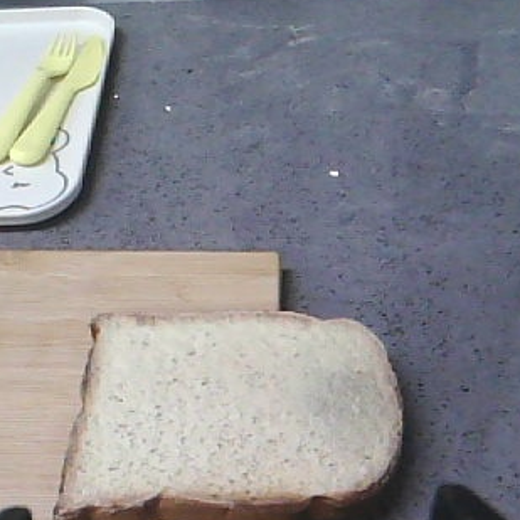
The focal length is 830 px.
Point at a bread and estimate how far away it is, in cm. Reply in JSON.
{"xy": [241, 423], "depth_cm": 34.2}
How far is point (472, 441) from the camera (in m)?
0.368
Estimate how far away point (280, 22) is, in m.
0.657
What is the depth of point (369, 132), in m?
0.542
